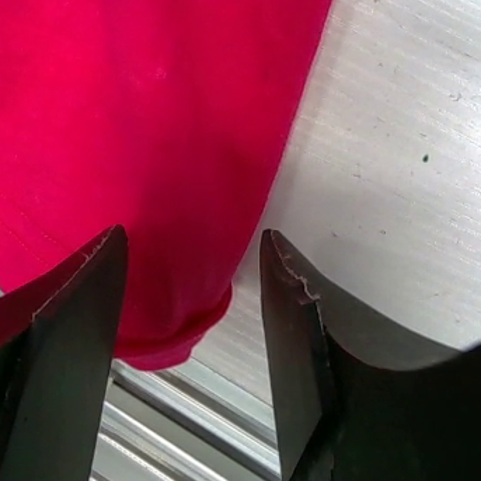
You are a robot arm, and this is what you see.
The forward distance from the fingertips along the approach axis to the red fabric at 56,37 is 5 cm.
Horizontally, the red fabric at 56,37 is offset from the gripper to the left.
